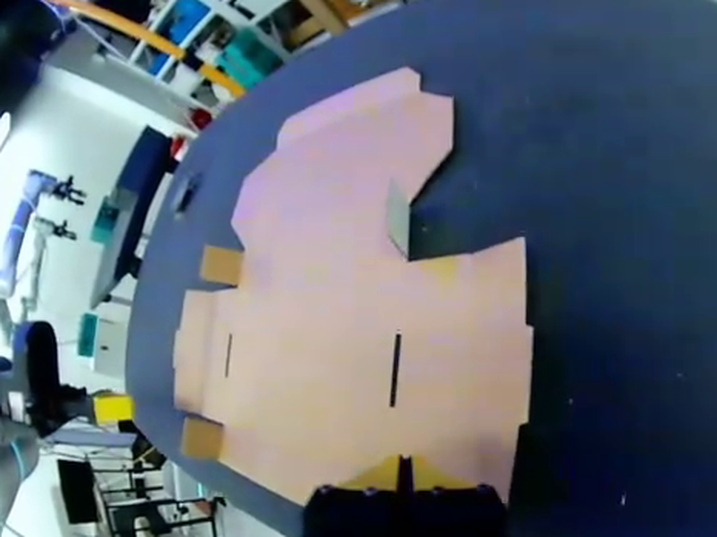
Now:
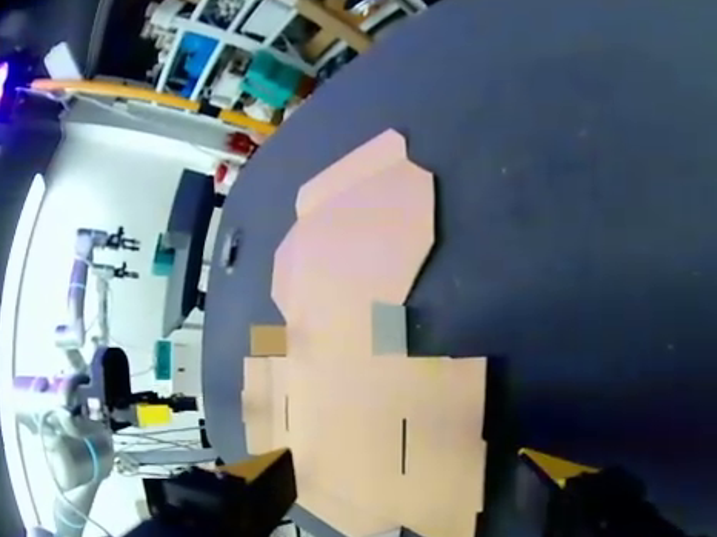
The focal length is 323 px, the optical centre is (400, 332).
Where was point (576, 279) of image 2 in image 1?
[601, 186]
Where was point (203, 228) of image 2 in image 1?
[150, 194]
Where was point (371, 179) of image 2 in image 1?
[375, 106]
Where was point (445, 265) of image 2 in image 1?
[461, 172]
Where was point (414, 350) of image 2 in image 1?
[417, 254]
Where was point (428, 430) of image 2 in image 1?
[433, 341]
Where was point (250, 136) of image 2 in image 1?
[211, 111]
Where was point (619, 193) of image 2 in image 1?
[632, 130]
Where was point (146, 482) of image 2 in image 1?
[61, 464]
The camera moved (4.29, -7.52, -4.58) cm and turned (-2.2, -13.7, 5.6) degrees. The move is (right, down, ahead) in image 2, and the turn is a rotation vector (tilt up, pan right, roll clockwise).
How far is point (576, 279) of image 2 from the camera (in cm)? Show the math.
Match in image 1: (601, 186)
Lens distortion: too large to triangulate
Depth ≈ 16.2 cm
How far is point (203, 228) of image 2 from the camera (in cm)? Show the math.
Match in image 1: (150, 194)
Lens distortion: too large to triangulate
Depth ≈ 119.6 cm
